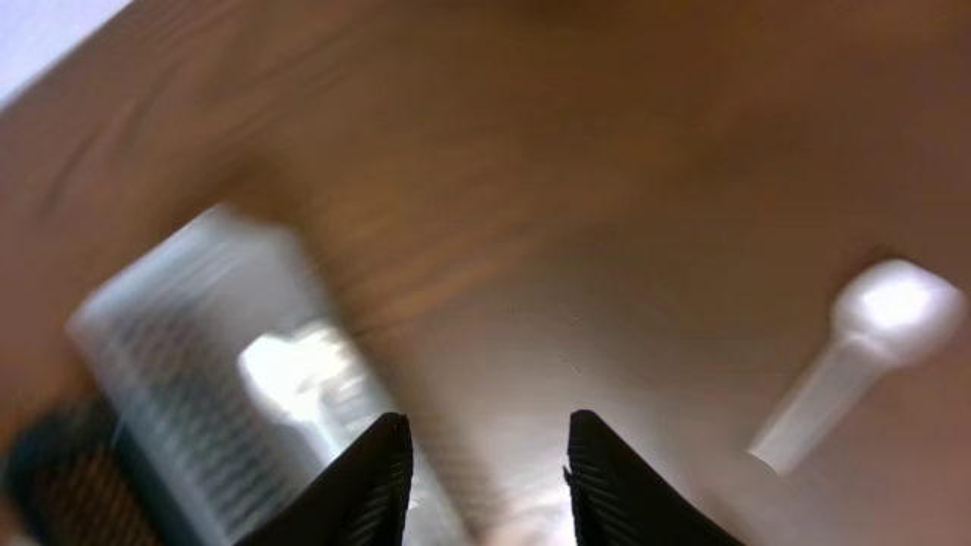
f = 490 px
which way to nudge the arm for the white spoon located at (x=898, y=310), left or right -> right
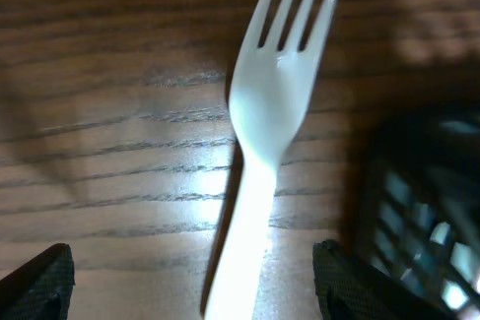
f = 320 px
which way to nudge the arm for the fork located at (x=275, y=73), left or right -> right
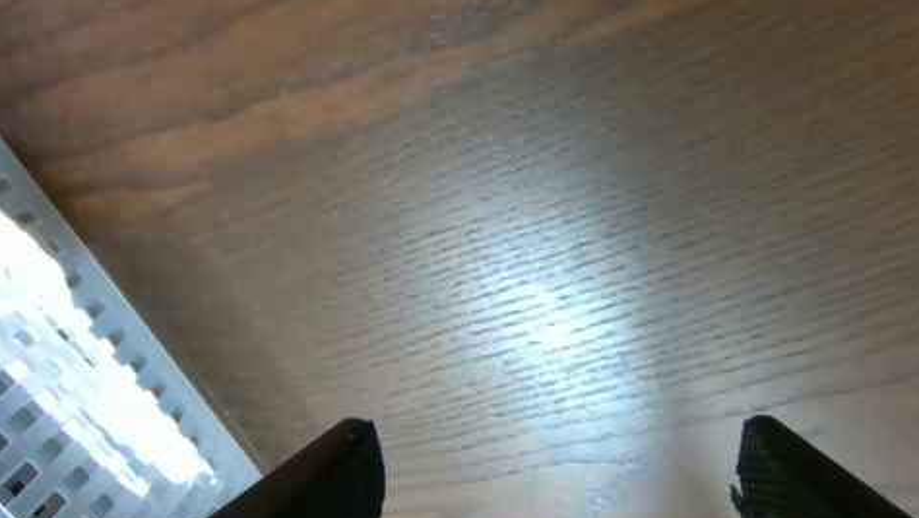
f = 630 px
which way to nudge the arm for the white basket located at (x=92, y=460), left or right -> left
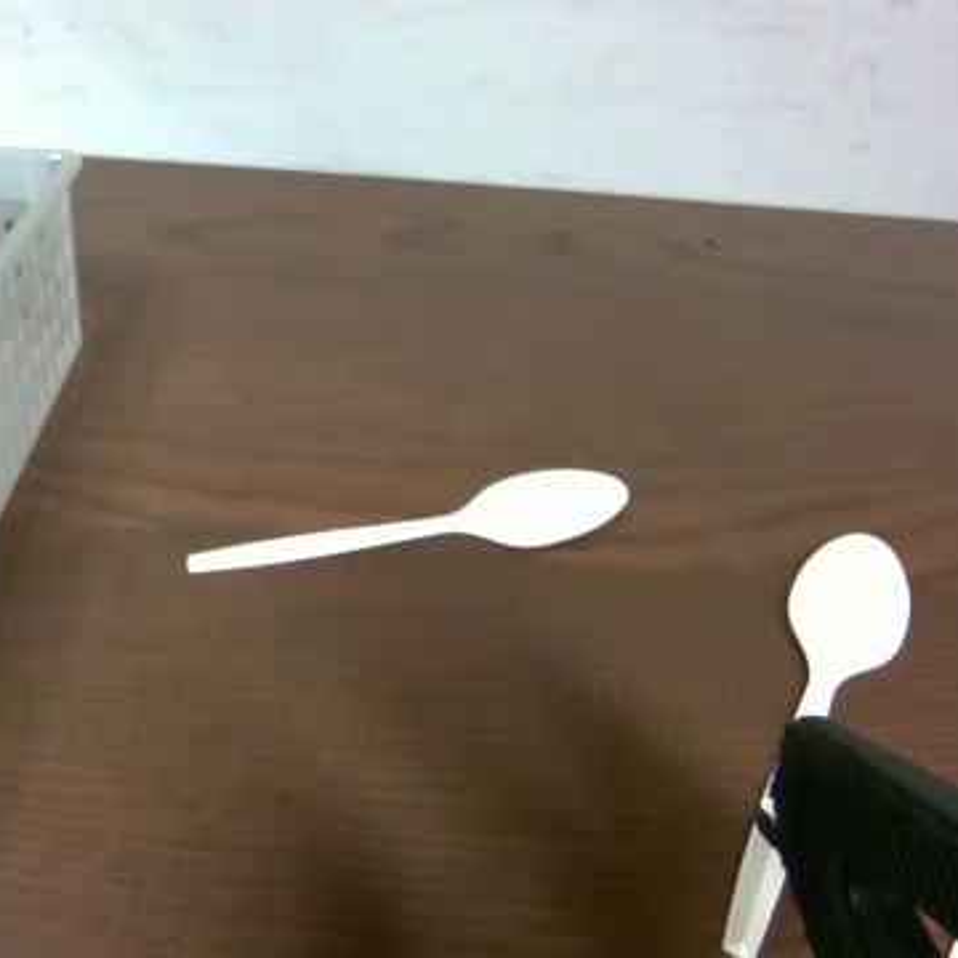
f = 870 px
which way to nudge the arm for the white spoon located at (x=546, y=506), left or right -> right
